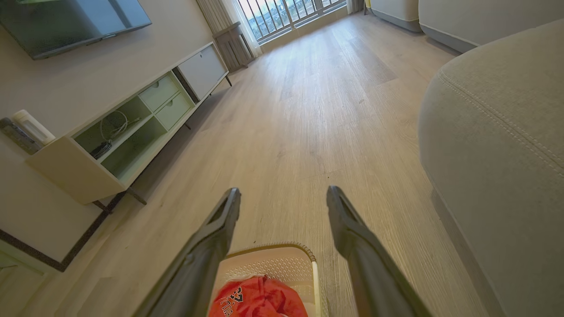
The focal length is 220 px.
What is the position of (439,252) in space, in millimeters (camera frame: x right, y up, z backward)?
(353, -208, -486)

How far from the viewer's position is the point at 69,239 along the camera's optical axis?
1.21m

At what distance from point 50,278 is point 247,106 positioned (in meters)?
1.66

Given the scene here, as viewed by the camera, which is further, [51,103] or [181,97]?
[181,97]

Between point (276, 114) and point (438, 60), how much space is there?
949mm

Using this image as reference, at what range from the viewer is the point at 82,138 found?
126.4 centimetres

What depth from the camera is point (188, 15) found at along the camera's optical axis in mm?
2908

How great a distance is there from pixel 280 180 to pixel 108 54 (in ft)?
5.91

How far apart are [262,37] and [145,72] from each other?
2.41m

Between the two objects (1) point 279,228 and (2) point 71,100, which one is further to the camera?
(2) point 71,100

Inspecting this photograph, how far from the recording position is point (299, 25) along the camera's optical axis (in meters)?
3.62

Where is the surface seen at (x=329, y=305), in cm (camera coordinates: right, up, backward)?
(11.0, -33.4, -50.1)

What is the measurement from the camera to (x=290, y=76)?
80.84 inches

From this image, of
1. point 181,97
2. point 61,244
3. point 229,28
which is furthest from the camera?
point 229,28

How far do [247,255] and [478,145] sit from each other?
47.9 centimetres

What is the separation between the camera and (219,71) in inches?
97.50

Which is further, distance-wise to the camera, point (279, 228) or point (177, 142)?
point (177, 142)

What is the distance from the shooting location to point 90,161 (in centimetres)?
101.9

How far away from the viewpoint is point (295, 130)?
121.3cm

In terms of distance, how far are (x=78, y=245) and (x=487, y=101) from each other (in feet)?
6.02

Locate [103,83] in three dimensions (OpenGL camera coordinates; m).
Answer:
(-1.314, 0.562, -1.585)

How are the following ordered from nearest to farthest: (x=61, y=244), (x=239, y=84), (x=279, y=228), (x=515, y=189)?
(x=515, y=189) → (x=279, y=228) → (x=61, y=244) → (x=239, y=84)

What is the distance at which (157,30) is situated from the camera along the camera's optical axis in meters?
2.27
